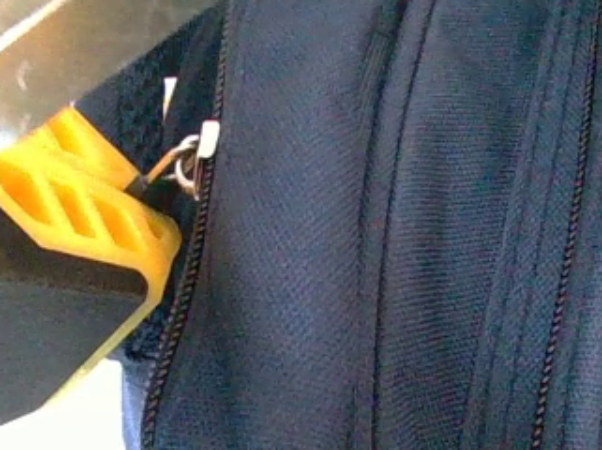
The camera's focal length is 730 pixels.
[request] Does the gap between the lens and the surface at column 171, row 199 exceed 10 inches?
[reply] Nope
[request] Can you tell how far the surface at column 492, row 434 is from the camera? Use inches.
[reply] 4.5 inches
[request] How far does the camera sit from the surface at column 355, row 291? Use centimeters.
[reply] 10.9 centimeters
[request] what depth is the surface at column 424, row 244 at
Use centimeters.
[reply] 12.3 centimeters
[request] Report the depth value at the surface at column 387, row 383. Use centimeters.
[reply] 11.1 centimeters
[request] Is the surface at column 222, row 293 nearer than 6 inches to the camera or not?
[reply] Yep
